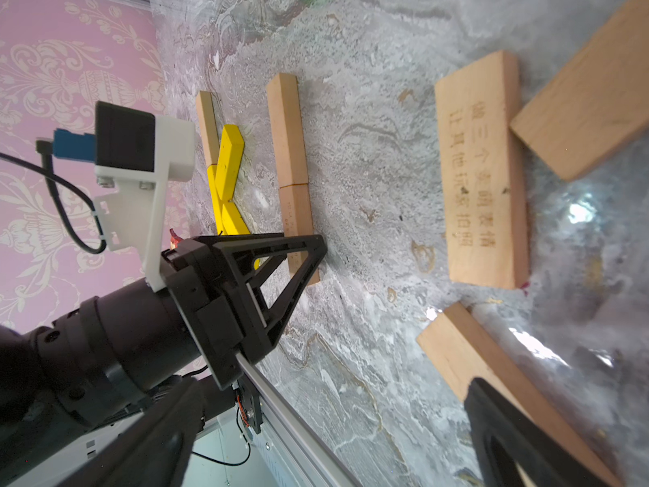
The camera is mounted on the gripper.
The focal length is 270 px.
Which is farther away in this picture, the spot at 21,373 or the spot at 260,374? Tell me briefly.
The spot at 260,374.
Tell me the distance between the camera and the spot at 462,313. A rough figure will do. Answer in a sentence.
It's 123 mm away.
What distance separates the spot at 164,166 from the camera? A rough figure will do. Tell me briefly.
Somewhere near 153 mm.
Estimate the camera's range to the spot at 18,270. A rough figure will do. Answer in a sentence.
The spot at 18,270 sits about 558 mm away.
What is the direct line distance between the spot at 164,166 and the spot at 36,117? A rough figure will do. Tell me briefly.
Looks like 665 mm.
